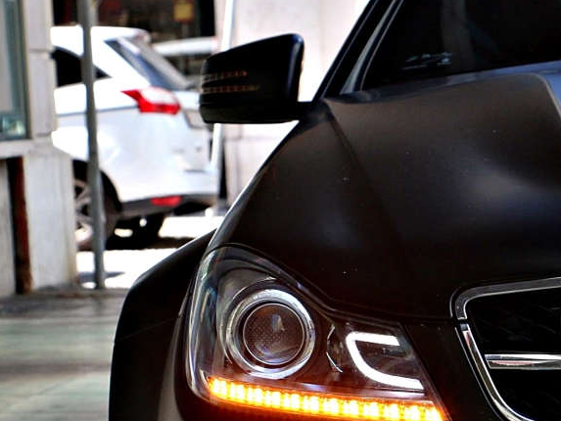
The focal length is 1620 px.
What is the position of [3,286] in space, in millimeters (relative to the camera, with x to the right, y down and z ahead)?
(-1901, 520, 11070)

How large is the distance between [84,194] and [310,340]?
11119 millimetres

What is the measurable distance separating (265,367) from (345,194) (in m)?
0.31

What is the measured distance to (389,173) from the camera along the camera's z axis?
2344mm

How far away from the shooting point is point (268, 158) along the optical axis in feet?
8.84

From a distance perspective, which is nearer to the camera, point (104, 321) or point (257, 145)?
point (104, 321)

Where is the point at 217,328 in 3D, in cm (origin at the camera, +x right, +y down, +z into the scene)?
(-9, 16, 222)

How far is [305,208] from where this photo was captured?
7.57ft

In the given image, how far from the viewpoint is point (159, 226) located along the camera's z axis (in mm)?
14394

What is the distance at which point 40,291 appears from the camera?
11251mm

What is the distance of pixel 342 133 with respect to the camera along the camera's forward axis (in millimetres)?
2603

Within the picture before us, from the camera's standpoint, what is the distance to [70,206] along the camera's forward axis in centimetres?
1185

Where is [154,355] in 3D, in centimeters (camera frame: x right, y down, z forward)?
(-19, 21, 237)

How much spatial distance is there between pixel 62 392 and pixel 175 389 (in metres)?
4.90

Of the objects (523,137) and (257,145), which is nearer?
(523,137)

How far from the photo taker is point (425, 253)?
6.99ft

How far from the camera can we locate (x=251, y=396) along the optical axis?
7.00 ft

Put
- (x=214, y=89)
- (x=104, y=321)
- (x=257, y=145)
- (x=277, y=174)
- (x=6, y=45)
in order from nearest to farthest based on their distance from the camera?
(x=277, y=174) → (x=214, y=89) → (x=104, y=321) → (x=6, y=45) → (x=257, y=145)

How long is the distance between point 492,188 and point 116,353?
0.66 metres

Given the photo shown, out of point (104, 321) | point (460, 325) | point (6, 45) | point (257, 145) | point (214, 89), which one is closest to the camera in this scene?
point (460, 325)

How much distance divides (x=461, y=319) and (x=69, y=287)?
9559 mm

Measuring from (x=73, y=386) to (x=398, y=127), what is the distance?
484cm

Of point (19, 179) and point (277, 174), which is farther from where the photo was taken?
point (19, 179)
